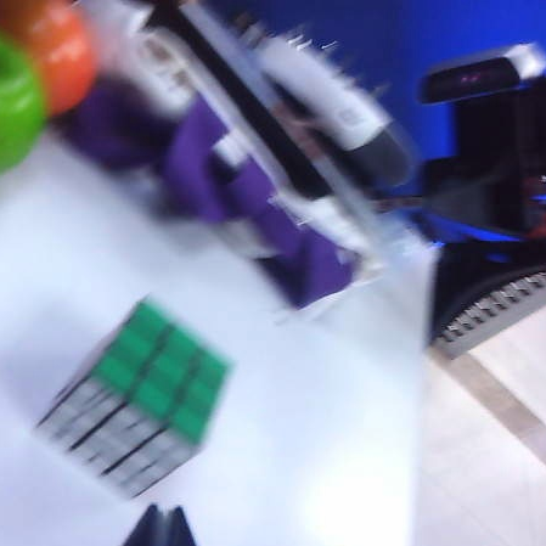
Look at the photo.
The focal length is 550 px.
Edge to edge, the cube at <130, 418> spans 5.7 cm.
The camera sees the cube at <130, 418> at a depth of 22.8 cm.
